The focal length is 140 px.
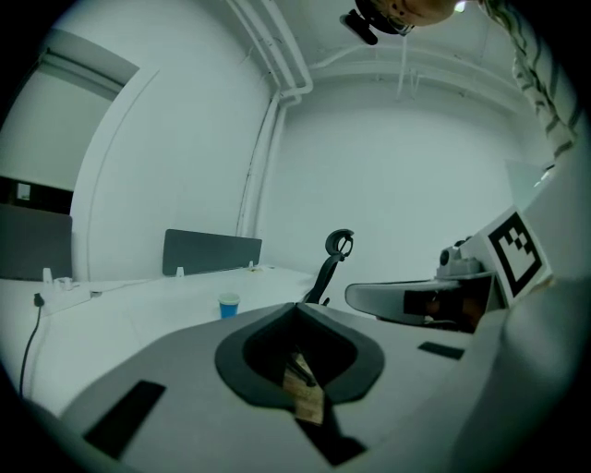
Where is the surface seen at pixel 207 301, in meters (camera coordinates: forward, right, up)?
(0.469, -0.349, -0.256)

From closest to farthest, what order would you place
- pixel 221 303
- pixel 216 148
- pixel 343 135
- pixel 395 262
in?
pixel 221 303
pixel 216 148
pixel 395 262
pixel 343 135

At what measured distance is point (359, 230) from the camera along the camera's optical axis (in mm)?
1201

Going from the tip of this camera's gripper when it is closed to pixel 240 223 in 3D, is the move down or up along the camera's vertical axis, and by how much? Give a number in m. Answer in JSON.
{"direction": "up", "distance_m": 0.166}

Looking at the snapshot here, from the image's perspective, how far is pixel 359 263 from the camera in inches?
46.54

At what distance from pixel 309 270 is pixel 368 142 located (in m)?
1.44

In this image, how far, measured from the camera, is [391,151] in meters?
1.12

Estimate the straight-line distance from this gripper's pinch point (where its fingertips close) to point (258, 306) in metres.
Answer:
0.51

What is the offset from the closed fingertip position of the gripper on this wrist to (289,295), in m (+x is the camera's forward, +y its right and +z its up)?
(0.599, -0.042, -0.257)

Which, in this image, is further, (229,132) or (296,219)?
(296,219)

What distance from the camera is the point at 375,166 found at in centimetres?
117.3

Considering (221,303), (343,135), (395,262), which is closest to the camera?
(221,303)

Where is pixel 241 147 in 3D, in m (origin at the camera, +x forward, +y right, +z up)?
(1.019, -0.459, 0.754)

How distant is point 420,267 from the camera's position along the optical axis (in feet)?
3.26

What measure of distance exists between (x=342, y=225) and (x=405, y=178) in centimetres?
78.5

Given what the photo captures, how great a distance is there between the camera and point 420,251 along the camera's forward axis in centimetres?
100.5

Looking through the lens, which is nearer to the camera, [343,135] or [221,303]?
[221,303]

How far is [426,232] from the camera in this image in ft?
3.26

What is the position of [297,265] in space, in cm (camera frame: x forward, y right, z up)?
(134.3, 1.8, -28.2)

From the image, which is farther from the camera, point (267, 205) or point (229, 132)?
point (267, 205)

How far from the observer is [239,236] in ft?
3.26

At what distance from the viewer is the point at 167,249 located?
541 millimetres

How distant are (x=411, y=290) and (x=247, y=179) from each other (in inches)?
50.84

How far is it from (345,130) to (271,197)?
1.12 meters

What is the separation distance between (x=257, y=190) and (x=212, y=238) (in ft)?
2.23

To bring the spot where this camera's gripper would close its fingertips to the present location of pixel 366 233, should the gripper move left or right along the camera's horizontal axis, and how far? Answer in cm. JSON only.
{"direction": "right", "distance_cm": 62.3}

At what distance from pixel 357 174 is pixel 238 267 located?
53.44 inches
